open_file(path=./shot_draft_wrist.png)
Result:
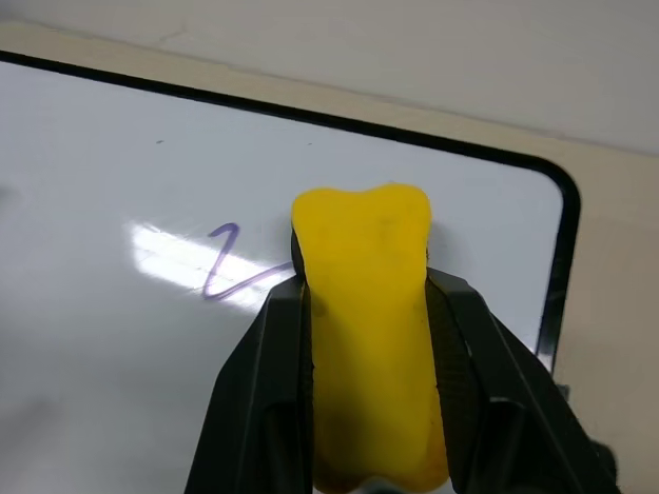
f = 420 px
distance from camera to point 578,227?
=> about 4.7 inches
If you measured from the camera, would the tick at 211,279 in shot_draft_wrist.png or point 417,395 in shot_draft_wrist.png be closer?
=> point 417,395 in shot_draft_wrist.png
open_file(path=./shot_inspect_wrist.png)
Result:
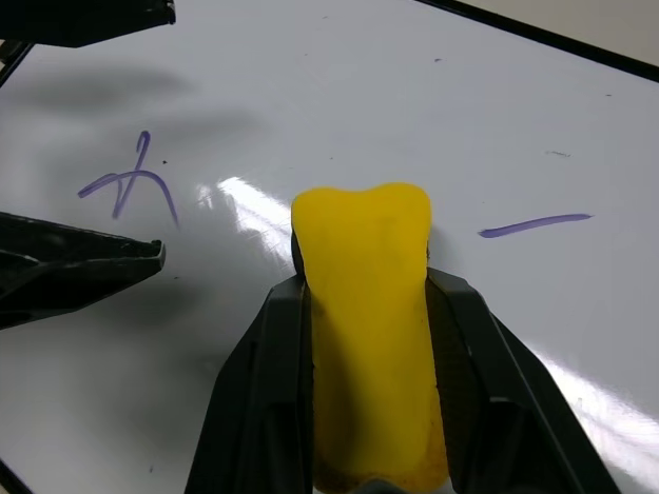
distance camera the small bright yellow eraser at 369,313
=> about 3.5 inches
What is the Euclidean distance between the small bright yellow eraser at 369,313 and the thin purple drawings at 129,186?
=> about 4.1 inches
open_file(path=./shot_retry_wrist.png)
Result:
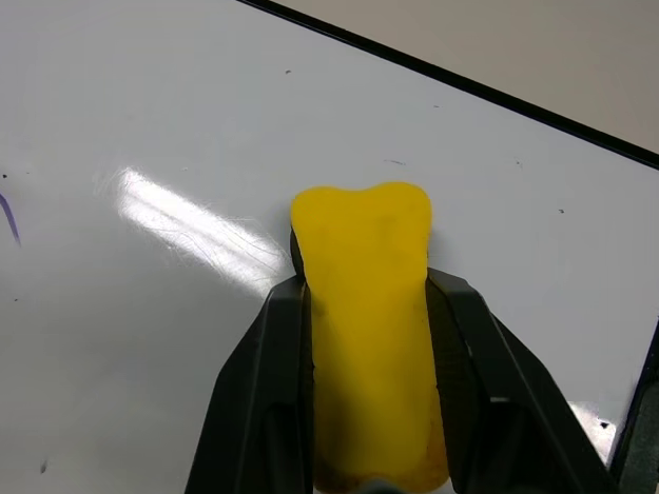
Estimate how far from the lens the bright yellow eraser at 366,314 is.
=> about 3.6 inches
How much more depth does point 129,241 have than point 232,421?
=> about 2.2 inches
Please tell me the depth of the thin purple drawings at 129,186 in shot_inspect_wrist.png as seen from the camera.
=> about 5.7 inches
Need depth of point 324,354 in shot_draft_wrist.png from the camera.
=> about 3.5 inches
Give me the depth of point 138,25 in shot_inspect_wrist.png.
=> about 4.6 inches
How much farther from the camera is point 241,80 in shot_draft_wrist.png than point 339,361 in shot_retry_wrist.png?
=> 2.6 inches
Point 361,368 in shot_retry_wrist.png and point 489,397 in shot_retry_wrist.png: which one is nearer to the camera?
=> point 489,397 in shot_retry_wrist.png
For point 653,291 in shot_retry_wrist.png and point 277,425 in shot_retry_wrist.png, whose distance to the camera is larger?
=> point 653,291 in shot_retry_wrist.png
